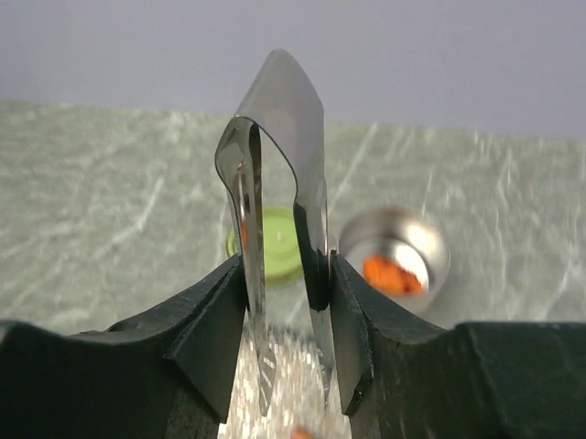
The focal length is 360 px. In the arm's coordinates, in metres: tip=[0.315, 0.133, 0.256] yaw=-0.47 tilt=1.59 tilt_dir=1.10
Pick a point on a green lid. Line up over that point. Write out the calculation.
Green lid: pixel (281, 249)
Where the gripper would land: (287, 262)
Error right in the picture ≈ -0.036 m
Error up in the picture ≈ 0.173 m
Picture right, in the arm's axes = (cos(yaw), sin(yaw)) = (cos(-0.47), sin(-0.47)) = (0.892, -0.453)
Picture up, in the arm's axes = (-sin(yaw), cos(yaw)) = (0.453, 0.892)
Move = error right × picture right + error up × picture up = -0.036 × (0.892, -0.453) + 0.173 × (0.453, 0.892) = (0.046, 0.171) m
Target = tip + move = (0.315, 0.133) + (0.046, 0.171) = (0.361, 0.304) m
Length of the move = √(0.046² + 0.171²) = 0.177 m
Lined up before moving (within 0.02 m)? 0.177 ≥ 0.02, so no
